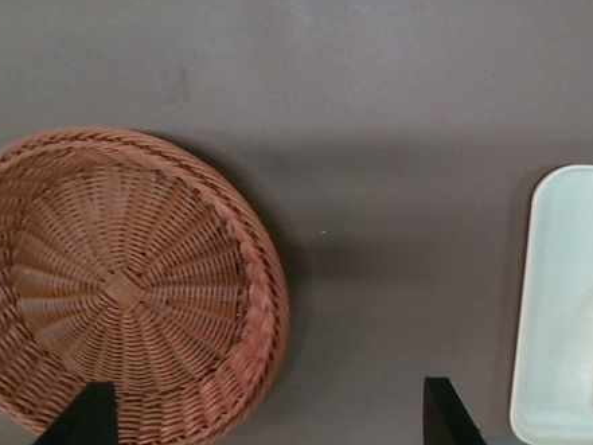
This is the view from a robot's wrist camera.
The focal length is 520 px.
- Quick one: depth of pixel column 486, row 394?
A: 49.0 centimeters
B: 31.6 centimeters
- A
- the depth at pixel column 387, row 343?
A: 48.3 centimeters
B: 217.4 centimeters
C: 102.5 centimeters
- A
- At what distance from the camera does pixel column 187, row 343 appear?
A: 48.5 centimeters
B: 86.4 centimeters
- A
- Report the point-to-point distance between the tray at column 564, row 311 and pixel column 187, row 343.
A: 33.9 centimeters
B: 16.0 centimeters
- A
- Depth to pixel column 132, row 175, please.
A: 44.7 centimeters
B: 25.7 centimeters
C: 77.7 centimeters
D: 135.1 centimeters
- A
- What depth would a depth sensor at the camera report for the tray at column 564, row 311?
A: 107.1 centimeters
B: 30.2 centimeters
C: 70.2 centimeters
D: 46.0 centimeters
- D
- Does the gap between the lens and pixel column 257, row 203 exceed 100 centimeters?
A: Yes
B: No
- B
